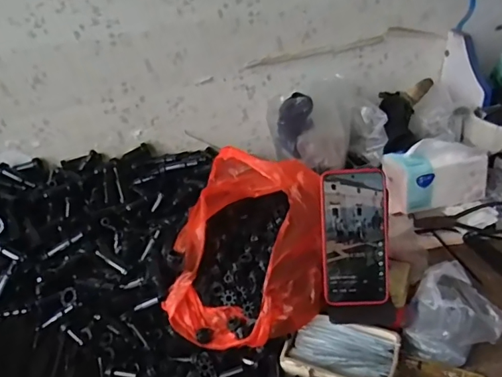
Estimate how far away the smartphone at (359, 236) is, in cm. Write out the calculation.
Edges: (354, 168), (356, 306)
Actual size parallel to the image plane ≈ 16.7 cm
Apparent size = sqrt((356 - 354)^2 + (306 - 168)^2) = 138 px
Focal length ≈ 470 px
Distance = focal length * actual size / apparent size = 470 * 16.7 / 138 = 56.9 cm
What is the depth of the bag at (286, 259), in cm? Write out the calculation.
Edges: (232, 147), (232, 348)
Actual size parallel to the image plane ≈ 26.2 cm
Apparent size = 348 - 147 = 201 px
Distance = focal length * actual size / apparent size = 470 * 26.2 / 201 = 61.3 cm
